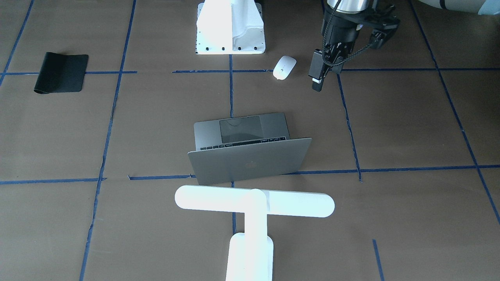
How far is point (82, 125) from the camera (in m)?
0.88
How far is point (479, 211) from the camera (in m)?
0.82
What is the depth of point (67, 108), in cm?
90.2
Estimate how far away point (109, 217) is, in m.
0.77
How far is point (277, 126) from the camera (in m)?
0.90
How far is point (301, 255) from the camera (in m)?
0.75
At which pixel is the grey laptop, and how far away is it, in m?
(233, 150), 0.652 m
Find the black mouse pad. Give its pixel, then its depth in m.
(59, 73), 0.959 m
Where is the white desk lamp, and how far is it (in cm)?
(250, 255), 42.2 cm
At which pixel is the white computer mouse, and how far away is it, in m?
(284, 66), 0.986 m
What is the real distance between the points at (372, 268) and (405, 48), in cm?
84.4
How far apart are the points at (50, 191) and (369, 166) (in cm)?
97.4
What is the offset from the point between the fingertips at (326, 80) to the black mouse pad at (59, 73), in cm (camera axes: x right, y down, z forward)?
-85.9, -10.3, 32.8
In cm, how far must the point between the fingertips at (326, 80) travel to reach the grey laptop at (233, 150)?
27.4
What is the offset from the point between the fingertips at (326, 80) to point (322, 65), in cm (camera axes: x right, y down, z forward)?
-3.6, -0.8, -10.1
